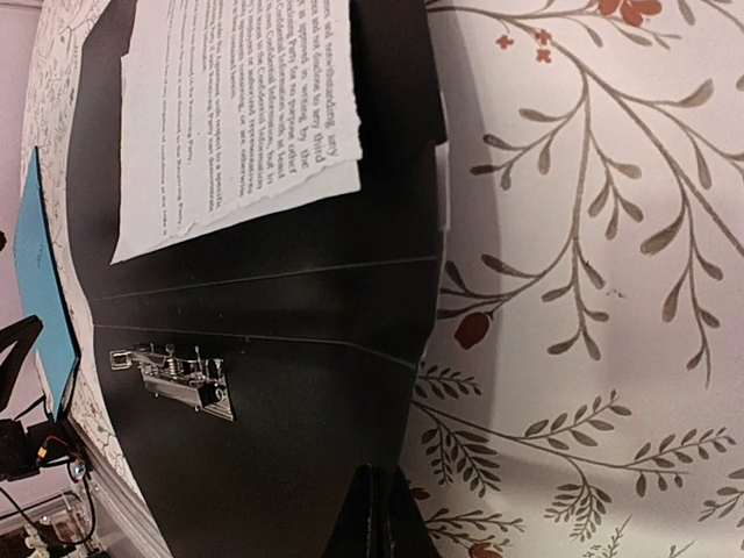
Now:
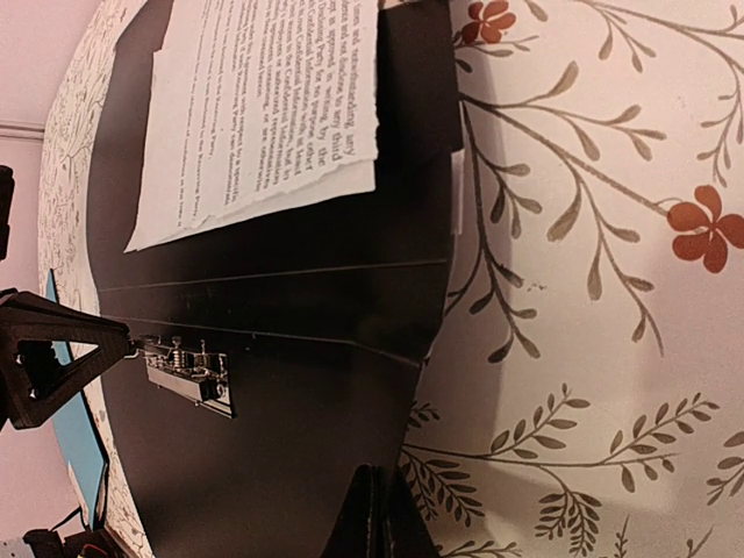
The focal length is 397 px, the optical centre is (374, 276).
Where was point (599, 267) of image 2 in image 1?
[679, 292]
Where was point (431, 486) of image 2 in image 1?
[454, 455]
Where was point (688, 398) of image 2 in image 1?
[715, 429]
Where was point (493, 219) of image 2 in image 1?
[591, 212]
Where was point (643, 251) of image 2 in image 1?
[721, 290]
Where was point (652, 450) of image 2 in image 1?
[670, 465]
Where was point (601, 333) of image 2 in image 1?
[662, 353]
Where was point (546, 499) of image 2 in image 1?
[564, 487]
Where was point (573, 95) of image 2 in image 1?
[702, 115]
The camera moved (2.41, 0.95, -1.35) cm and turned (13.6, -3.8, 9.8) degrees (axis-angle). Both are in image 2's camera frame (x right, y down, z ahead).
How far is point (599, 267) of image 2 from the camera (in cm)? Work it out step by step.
In image 1: (679, 292)
Lens distortion: too large to triangulate
Estimated depth ≈ 7.8 cm
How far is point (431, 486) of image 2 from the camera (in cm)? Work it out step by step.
In image 1: (454, 455)
Lens distortion: too large to triangulate
Estimated depth ≈ 10.4 cm
